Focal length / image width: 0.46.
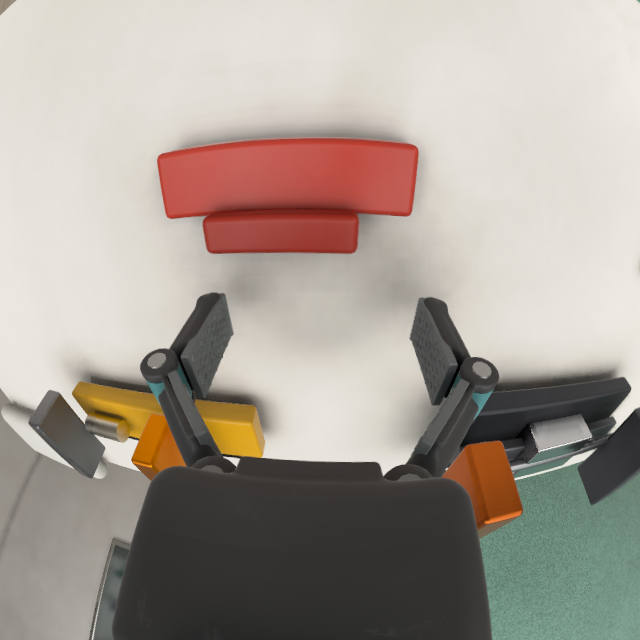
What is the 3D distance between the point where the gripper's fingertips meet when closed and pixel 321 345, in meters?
0.04

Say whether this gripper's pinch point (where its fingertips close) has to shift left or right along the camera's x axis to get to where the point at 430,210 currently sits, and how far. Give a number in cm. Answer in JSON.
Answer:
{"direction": "right", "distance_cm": 5.2}

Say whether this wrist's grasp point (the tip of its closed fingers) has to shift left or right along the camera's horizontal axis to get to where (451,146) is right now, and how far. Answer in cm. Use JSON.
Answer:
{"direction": "right", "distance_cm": 5.8}

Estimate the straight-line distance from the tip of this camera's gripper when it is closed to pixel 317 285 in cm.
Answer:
2.5

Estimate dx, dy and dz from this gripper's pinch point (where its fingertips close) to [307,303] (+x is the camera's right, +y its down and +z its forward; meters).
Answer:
(-0.007, -0.009, 0.024)

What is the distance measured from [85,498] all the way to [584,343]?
2.28 metres

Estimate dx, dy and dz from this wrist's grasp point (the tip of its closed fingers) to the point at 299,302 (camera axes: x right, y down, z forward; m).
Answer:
(-0.012, -0.009, 0.024)

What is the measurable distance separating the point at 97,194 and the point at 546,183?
0.788ft

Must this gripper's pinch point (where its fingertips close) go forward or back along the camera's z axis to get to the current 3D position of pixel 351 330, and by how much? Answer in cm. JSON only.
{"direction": "forward", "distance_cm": 3.4}

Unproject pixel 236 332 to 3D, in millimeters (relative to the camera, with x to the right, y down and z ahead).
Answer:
(-51, 8, 175)

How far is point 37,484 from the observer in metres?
1.15

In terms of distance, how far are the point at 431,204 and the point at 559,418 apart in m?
0.21

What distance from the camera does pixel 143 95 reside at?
0.301 feet

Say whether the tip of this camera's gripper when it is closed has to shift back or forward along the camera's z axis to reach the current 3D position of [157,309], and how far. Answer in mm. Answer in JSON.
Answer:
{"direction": "forward", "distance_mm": 30}

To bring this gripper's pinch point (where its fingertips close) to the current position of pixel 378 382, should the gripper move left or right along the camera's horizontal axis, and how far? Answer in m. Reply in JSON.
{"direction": "right", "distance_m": 0.040}

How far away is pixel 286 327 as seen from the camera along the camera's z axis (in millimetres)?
171

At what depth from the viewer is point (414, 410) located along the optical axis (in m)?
0.22

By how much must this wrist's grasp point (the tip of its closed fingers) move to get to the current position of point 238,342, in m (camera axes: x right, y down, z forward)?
(-0.052, 0.015, 0.043)

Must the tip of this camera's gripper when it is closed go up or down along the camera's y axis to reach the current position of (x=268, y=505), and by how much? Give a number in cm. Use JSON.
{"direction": "down", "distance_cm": 3.5}

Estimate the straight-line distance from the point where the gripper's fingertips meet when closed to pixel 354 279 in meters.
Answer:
0.03
